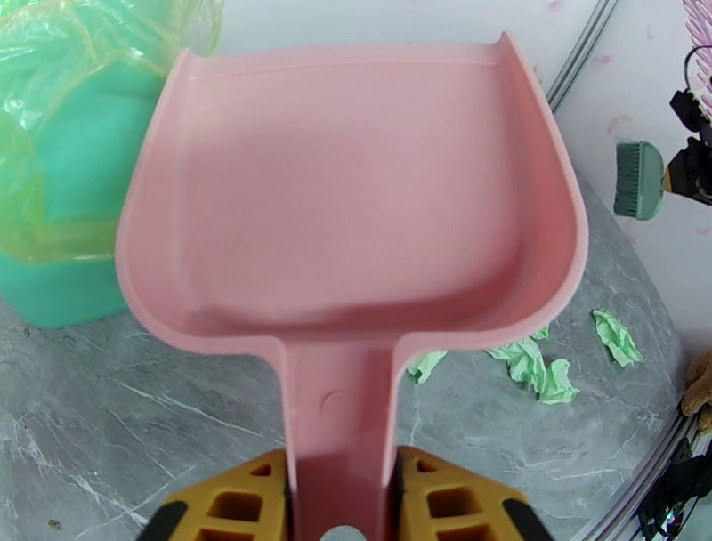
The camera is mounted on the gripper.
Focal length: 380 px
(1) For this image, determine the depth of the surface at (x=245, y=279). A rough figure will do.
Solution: approx. 12 centimeters
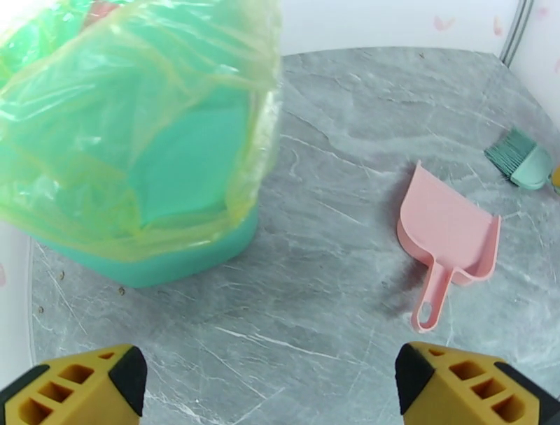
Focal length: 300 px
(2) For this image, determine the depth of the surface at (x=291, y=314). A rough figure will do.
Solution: approx. 28 centimeters
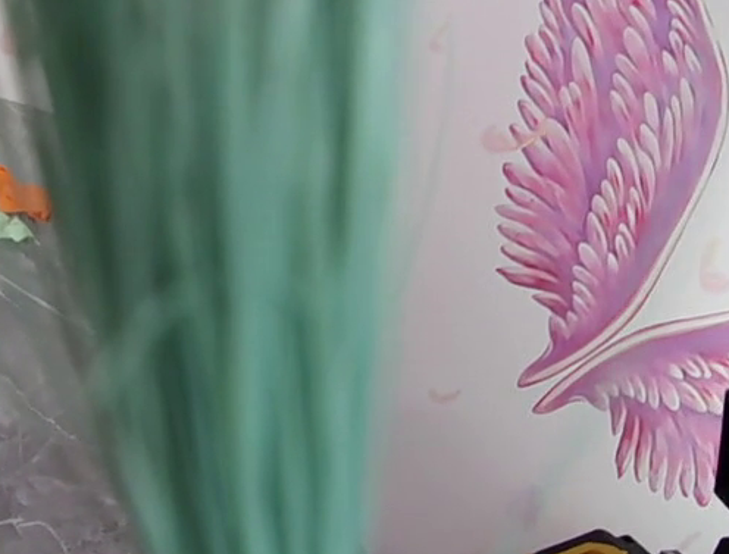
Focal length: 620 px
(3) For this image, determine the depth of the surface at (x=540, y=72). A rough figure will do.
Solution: approx. 66 centimeters
